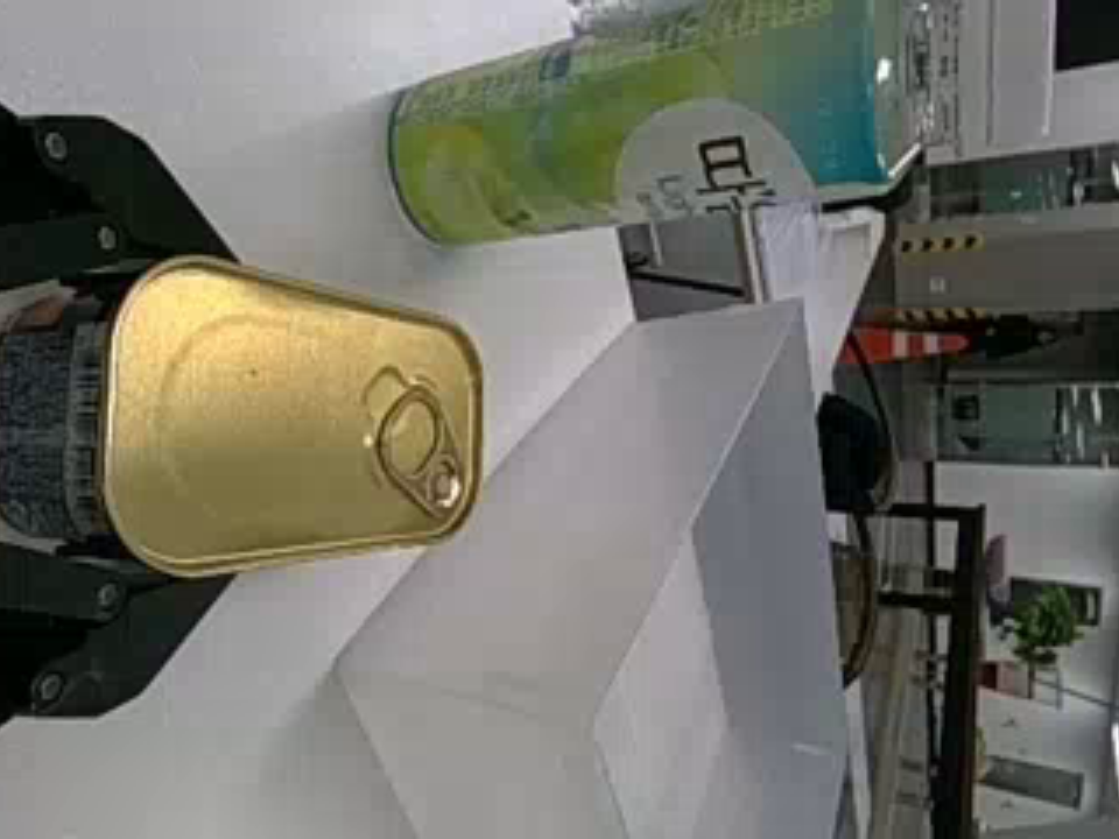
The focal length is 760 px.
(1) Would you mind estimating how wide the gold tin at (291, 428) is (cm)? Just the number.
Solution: 5.5
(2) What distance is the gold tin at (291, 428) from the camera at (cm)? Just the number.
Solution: 14.9
